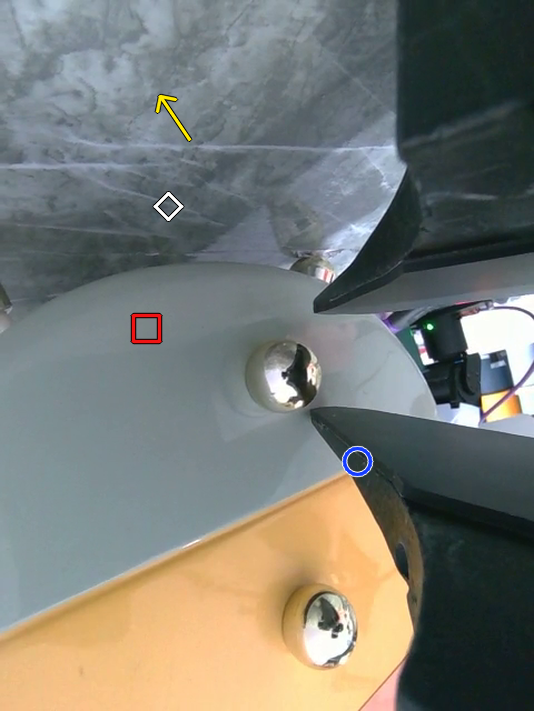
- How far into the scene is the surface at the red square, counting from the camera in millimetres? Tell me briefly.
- Estimated at 128 mm.
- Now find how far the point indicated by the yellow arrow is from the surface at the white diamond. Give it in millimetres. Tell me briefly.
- I get 48 mm.
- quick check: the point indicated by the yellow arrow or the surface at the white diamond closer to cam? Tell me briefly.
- Looks like the point indicated by the yellow arrow.
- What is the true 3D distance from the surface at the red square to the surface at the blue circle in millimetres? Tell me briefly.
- The distance is about 70 mm.
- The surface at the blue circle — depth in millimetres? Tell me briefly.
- Close to 99 mm.
